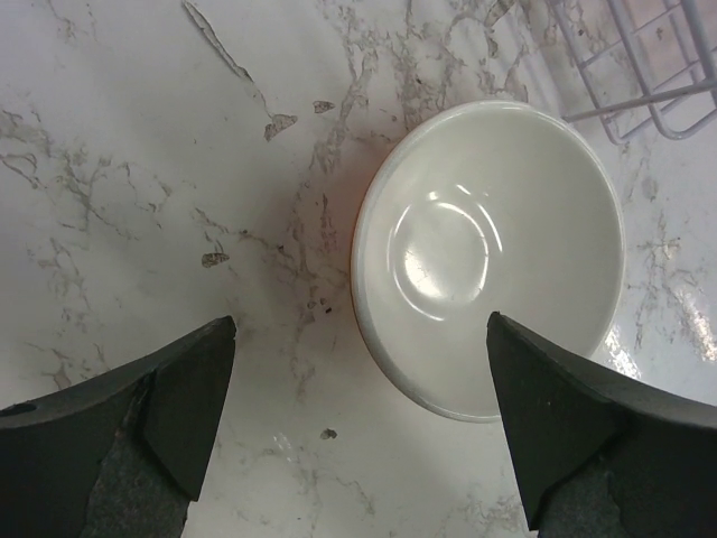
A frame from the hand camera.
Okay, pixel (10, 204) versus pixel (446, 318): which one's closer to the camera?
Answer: pixel (10, 204)
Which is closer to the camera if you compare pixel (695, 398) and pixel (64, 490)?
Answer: pixel (64, 490)
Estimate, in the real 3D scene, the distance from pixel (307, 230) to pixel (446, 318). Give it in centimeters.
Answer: roughly 8.1cm
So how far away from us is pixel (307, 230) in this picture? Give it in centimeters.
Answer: roughly 19.1cm
